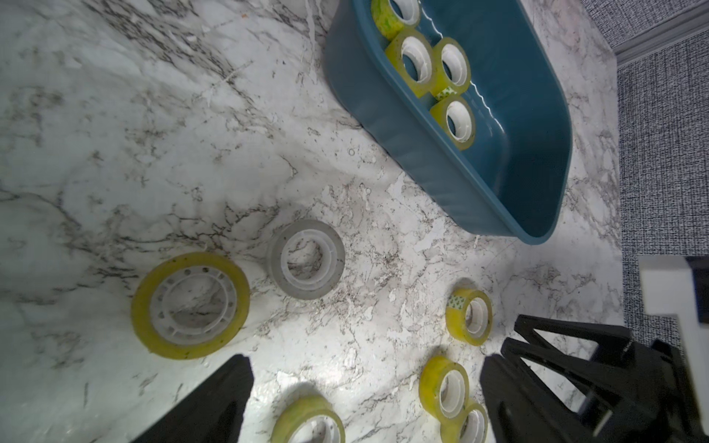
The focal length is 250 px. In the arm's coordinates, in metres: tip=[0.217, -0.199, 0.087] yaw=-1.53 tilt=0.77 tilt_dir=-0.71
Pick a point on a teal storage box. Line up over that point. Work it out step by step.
Teal storage box: at (498, 183)
Spot straight below the gripper: (297, 316)
Offset right in the picture: about 0.223 m
Offset up in the picture: about 0.105 m
Picture right, in the arm's axes = (cos(yaw), sin(yaw)) = (cos(-1.53), sin(-1.53)) = (0.041, -0.999)
Picture up, in the arm's axes = (-sin(yaw), cos(yaw)) = (0.999, 0.041)
Move = offset right * picture right + offset up * picture up = 0.223 * (0.041, -0.999) + 0.105 * (0.999, 0.041) = (0.114, -0.218) m
Target = tip + move = (0.217, -0.199) + (0.114, -0.218) = (0.331, -0.417) m
Length of the move = sqrt(0.114^2 + (-0.218)^2) = 0.246 m
Lined up to begin with (within 0.02 m)? 0.246 >= 0.02, so no
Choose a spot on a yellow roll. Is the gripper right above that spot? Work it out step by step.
Yellow roll: at (471, 331)
Spot straight below the gripper: (297, 316)
Offset right in the picture: about 0.165 m
Offset up in the picture: about -0.035 m
Picture right, in the arm's axes = (cos(yaw), sin(yaw)) = (cos(-1.53), sin(-1.53)) = (0.041, -0.999)
Picture up, in the arm's axes = (-sin(yaw), cos(yaw)) = (0.999, 0.041)
Move = offset right * picture right + offset up * picture up = 0.165 * (0.041, -0.999) + (-0.035) * (0.999, 0.041) = (-0.028, -0.166) m
Target = tip + move = (0.217, -0.199) + (-0.028, -0.166) = (0.189, -0.365) m
Length of the move = sqrt((-0.028)^2 + (-0.166)^2) = 0.168 m
Lined up (within 0.02 m)? 0.168 >= 0.02, so no
